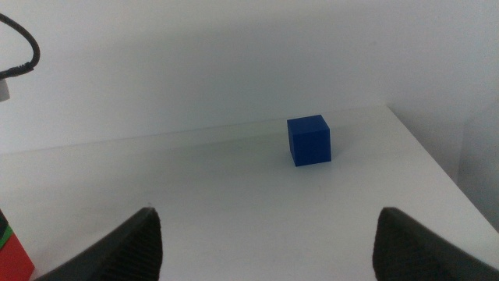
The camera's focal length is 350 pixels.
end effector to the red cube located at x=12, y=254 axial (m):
0.18
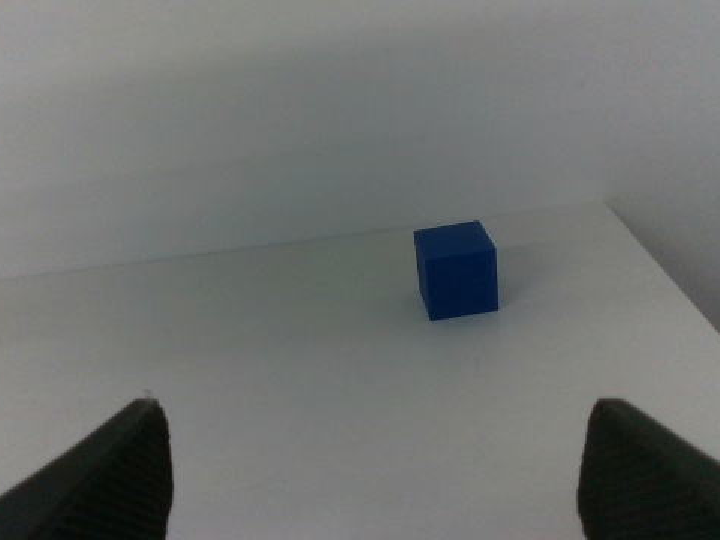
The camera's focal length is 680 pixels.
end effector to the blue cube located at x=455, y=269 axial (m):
0.34
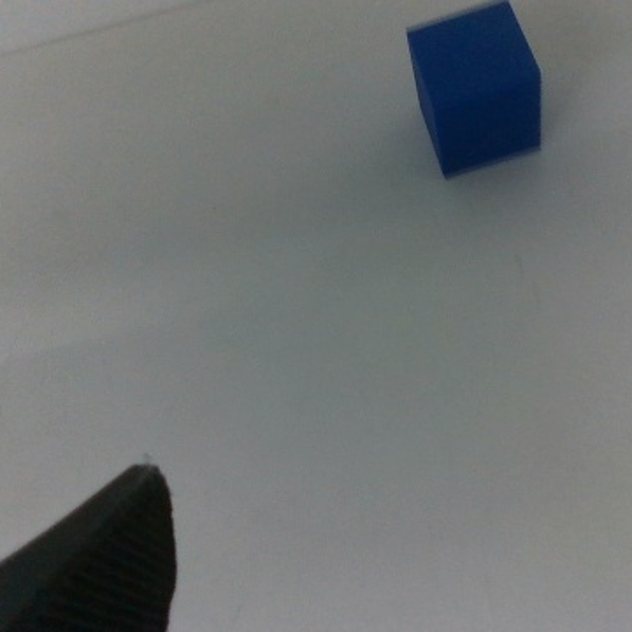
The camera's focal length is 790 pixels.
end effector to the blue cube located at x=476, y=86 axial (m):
0.27
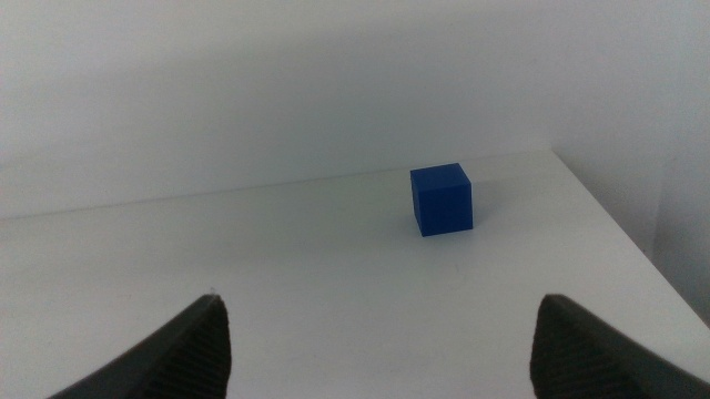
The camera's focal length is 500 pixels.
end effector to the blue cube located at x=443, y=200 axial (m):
0.34
